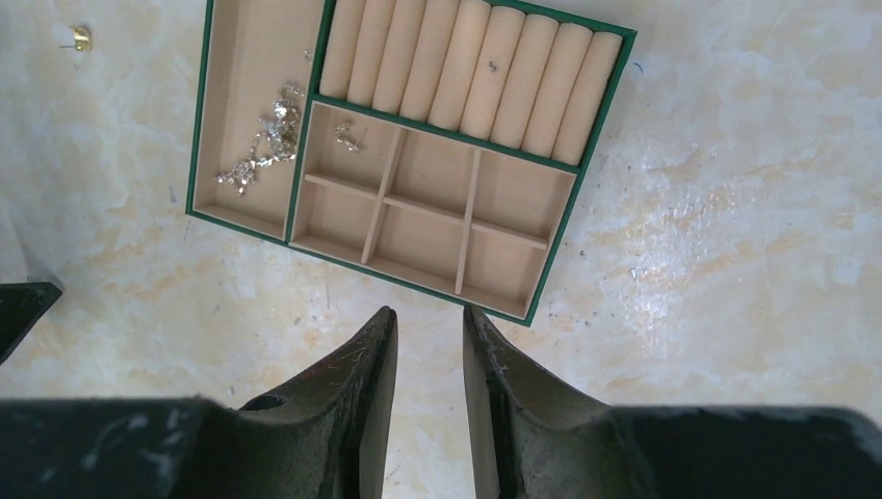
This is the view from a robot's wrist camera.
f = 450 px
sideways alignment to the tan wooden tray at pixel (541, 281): 2.3 in to the right
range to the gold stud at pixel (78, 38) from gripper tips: 11.7 in
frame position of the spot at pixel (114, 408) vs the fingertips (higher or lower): lower
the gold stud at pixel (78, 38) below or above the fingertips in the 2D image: above
